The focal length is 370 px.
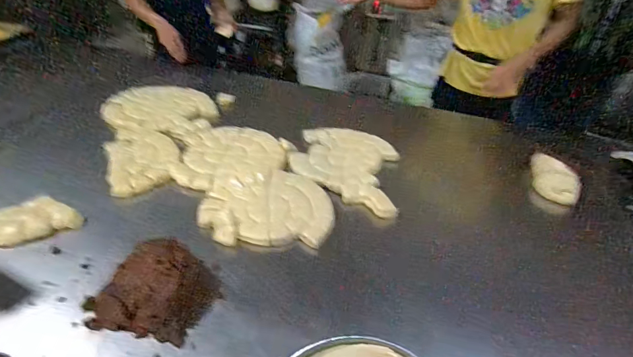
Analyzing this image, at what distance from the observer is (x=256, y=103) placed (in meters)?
1.574

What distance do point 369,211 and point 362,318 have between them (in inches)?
11.89

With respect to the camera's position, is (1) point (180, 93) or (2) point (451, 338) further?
(1) point (180, 93)

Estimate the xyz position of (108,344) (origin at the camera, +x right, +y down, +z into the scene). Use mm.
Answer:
(-347, 278, 642)

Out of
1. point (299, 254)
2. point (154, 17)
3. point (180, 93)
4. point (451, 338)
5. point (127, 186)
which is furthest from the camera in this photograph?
point (154, 17)

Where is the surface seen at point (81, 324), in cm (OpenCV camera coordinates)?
(-40.6, 25.5, 67.0)

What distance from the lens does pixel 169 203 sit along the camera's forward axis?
0.952 m

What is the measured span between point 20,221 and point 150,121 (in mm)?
469

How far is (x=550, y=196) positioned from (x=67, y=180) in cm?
152.7

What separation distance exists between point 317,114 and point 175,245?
3.708 feet

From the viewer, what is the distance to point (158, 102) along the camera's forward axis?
1297 millimetres

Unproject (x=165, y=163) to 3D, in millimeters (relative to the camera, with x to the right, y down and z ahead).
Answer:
(-404, -38, 1042)

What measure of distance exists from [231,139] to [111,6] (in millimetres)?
828

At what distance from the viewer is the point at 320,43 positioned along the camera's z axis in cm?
282.7

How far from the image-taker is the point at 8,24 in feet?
5.385

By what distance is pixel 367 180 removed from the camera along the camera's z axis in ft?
3.356

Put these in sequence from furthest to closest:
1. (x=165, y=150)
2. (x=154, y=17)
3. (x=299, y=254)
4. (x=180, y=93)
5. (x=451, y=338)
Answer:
(x=154, y=17)
(x=180, y=93)
(x=165, y=150)
(x=299, y=254)
(x=451, y=338)

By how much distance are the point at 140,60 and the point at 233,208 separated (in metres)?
1.015

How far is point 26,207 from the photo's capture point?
2.958 feet

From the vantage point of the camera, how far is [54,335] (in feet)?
2.140

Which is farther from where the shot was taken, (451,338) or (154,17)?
(154,17)

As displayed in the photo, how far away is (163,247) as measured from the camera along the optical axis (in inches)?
29.16

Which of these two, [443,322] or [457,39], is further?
[457,39]
